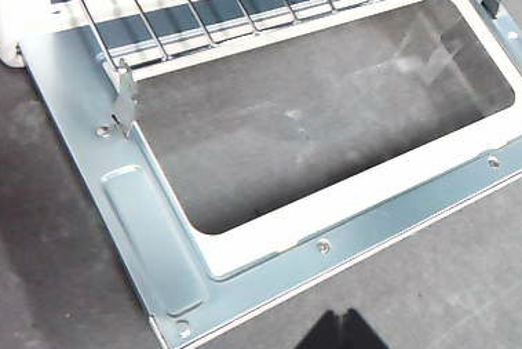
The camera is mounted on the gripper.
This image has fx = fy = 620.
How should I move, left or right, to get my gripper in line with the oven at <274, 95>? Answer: The answer is left.
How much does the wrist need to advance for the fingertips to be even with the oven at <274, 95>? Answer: 10.6 inches or so.
